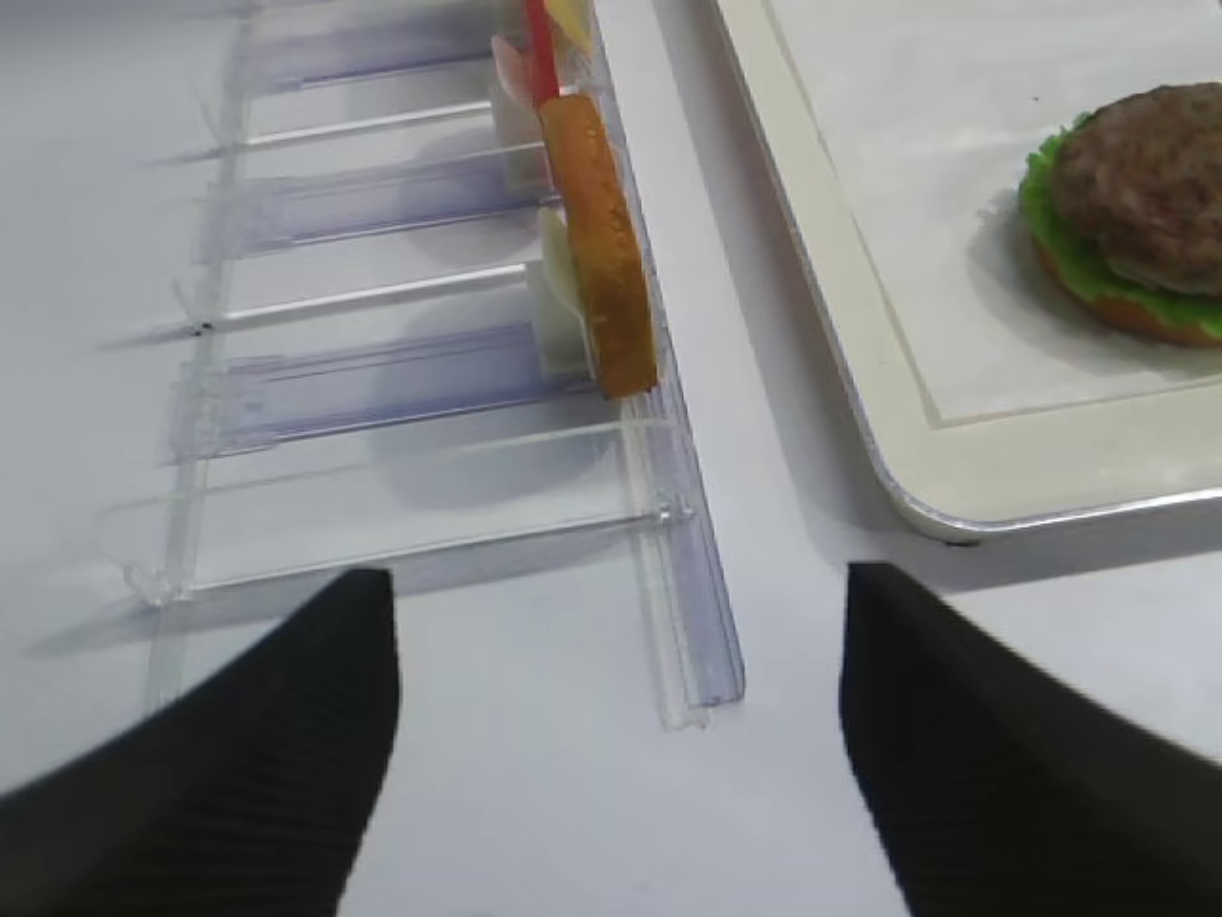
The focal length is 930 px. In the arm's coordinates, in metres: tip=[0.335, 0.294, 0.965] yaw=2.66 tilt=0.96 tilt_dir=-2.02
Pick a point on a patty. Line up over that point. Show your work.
Patty: at (1138, 170)
Spot straight below the gripper: (637, 845)
Offset right in the picture ~ 0.174 m
Offset up in the picture ~ 0.200 m
Picture right, in the arm's axes = (cos(yaw), sin(yaw)) = (cos(2.66), sin(2.66)) = (-0.886, 0.463)
Picture up, in the arm's axes = (-sin(yaw), cos(yaw)) = (-0.463, -0.886)
Move = offset right * picture right + offset up * picture up = 0.174 * (-0.886, 0.463) + 0.200 * (-0.463, -0.886) = (-0.247, -0.097) m
New position = tip + move = (0.335, 0.294) + (-0.247, -0.097) = (0.088, 0.197) m
Length of the move = sqrt((-0.247)**2 + (-0.097)**2) = 0.265 m
Lined up before the move (within 0.02 m)? 0.265 >= 0.02, so no
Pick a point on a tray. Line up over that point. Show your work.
Tray: at (978, 476)
Spot straight below the gripper: (637, 845)
Offset right in the picture ~ 0.115 m
Offset up in the picture ~ 0.110 m
Picture right, in the arm's axes = (cos(yaw), sin(yaw)) = (cos(2.66), sin(2.66)) = (-0.886, 0.463)
Picture up, in the arm's axes = (-sin(yaw), cos(yaw)) = (-0.463, -0.886)
Move = offset right * picture right + offset up * picture up = 0.115 * (-0.886, 0.463) + 0.110 * (-0.463, -0.886) = (-0.153, -0.044) m
New position = tip + move = (0.335, 0.294) + (-0.153, -0.044) = (0.182, 0.250) m
Length of the move = sqrt((-0.153)**2 + (-0.044)**2) = 0.159 m
Lined up before the move (within 0.02 m)? 0.159 >= 0.02, so no
